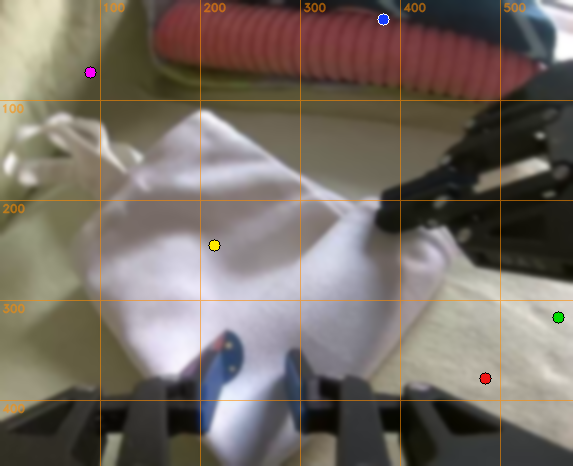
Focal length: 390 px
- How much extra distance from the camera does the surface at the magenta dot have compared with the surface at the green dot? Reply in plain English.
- Subtracting the depth of the surface at the green dot from that of the surface at the magenta dot gives 218 millimeters.
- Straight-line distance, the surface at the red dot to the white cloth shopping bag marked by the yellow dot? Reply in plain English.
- Taking depth into account, the surface at the red dot and the white cloth shopping bag marked by the yellow dot are 169 millimeters apart.
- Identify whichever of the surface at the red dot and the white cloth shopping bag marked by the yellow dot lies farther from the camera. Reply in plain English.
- For the surface at the red dot versus the white cloth shopping bag marked by the yellow dot, the deeper object is the white cloth shopping bag marked by the yellow dot.
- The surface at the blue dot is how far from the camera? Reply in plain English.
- Looking through the camera, the surface at the blue dot is about 382 millimeters away.
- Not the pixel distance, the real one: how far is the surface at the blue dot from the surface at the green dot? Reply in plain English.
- distance from the surface at the blue dot to the surface at the green dot is roughly 347 millimeters
